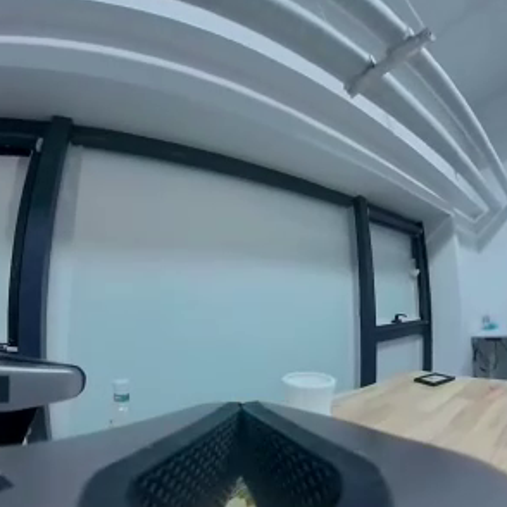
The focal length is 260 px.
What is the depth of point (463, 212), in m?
2.181
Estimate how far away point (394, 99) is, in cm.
97.6
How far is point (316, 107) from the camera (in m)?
1.120
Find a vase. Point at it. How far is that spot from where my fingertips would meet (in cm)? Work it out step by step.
Where the fingertips would meet: pixel (228, 397), depth ≈ 10.7 cm
Vase: pixel (309, 388), depth ≈ 33.2 cm
Forward = object depth - fingertip depth = 33.2 - 10.7 = 22.5 cm
Right of the fingertips ≈ 9.5 cm
Down from the fingertips ≈ 10.2 cm
Distance = √(forward² + right² + down²) = √(22.5² + 9.5² + 10.2²) = 26.5 cm
